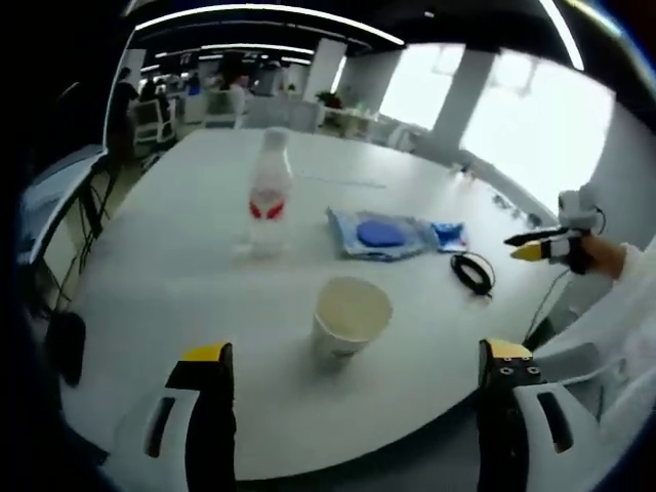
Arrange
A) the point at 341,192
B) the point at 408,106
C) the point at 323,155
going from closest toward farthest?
the point at 341,192 → the point at 323,155 → the point at 408,106

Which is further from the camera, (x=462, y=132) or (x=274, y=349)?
(x=462, y=132)

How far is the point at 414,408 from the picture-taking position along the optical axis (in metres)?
0.191

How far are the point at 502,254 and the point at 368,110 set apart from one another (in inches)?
139.03

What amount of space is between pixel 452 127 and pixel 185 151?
3091 mm

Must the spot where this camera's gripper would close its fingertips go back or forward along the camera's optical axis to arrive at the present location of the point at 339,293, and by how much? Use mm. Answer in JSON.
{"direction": "forward", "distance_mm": 86}

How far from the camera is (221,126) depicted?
71.16 inches

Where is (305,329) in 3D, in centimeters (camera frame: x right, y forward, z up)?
(-5.0, 24.0, -9.0)

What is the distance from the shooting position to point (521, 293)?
43.5 cm

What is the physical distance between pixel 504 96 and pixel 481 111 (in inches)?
16.57

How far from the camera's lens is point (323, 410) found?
17.3cm

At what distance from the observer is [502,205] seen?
3.816 feet

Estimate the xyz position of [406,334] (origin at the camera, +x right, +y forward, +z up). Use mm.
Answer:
(77, 271, -111)

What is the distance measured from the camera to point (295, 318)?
24.7 cm

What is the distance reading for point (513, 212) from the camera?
1.151m

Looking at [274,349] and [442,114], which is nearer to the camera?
[274,349]

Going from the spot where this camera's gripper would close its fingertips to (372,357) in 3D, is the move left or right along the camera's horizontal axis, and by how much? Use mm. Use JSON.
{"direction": "right", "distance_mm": 30}

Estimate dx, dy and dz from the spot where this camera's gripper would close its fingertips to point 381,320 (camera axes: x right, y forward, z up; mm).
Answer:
(33, 70, -13)

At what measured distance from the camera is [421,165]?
1121 mm

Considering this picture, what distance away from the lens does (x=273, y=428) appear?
14.4 cm

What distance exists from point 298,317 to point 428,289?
0.729ft

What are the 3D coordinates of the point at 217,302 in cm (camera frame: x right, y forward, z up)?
(-16.0, 22.6, -6.2)

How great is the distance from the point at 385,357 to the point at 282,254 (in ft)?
0.680

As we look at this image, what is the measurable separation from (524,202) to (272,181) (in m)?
2.548

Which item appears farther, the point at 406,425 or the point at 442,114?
the point at 442,114

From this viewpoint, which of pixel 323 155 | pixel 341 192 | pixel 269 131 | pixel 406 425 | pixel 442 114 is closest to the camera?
pixel 406 425

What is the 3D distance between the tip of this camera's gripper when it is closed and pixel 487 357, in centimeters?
8.2
